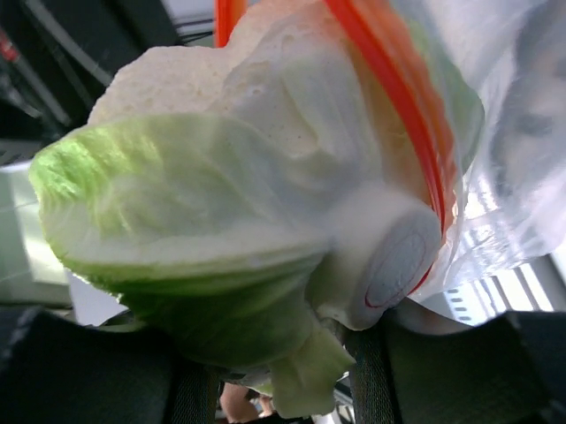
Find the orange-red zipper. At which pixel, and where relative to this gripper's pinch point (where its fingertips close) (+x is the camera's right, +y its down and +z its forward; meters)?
(402, 116), offset (0.030, -0.039, -0.061)

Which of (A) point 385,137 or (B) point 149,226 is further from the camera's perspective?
(A) point 385,137

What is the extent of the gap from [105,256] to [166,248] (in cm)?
1.2

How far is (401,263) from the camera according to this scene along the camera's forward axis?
84mm

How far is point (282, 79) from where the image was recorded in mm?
77

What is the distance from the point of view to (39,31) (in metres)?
0.138

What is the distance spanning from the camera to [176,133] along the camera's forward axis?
6.8 centimetres

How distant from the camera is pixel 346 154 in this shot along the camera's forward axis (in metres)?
0.077

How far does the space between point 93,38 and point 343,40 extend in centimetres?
11.1

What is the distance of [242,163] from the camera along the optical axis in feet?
0.231

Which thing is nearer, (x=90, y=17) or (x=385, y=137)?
(x=385, y=137)

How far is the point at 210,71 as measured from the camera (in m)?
0.082

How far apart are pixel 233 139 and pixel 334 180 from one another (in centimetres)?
2.3

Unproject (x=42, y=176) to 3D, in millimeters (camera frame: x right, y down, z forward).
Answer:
(-55, -6, 76)

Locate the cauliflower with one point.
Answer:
(240, 203)

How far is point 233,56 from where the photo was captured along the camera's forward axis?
3.23 inches

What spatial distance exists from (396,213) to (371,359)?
3.3 centimetres

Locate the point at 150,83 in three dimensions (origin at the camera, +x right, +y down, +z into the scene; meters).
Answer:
(-0.033, -0.028, 0.081)

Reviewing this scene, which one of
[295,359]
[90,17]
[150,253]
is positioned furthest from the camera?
[90,17]
